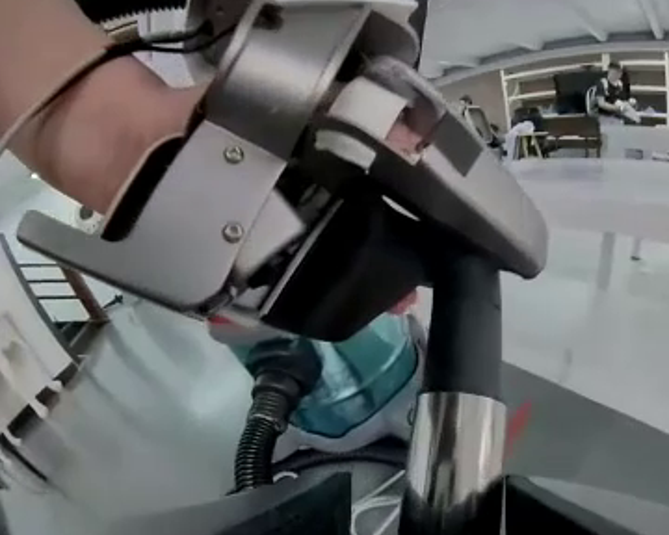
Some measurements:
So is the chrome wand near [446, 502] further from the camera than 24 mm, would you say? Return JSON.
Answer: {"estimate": true}
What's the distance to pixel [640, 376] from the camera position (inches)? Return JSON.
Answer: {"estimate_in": 15}
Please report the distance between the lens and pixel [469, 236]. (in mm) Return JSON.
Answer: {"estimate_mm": 114}
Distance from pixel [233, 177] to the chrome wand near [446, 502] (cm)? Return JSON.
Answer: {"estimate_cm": 13}
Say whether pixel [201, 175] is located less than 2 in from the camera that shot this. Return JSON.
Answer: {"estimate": false}
